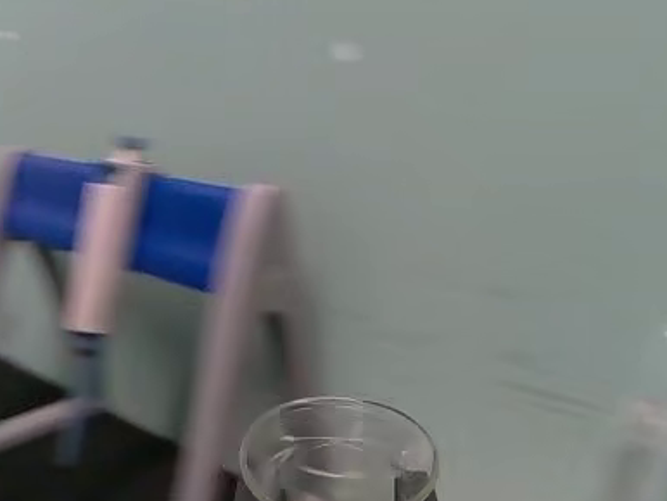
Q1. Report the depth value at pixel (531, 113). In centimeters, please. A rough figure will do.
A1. 40 centimeters

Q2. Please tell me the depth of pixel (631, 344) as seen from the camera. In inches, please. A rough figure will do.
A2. 15 inches

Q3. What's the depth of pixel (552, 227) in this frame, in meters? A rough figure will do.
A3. 0.40 meters

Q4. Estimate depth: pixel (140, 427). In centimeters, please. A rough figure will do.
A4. 66 centimeters

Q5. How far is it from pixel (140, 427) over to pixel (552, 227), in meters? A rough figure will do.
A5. 0.45 meters

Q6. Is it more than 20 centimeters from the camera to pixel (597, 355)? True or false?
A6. true

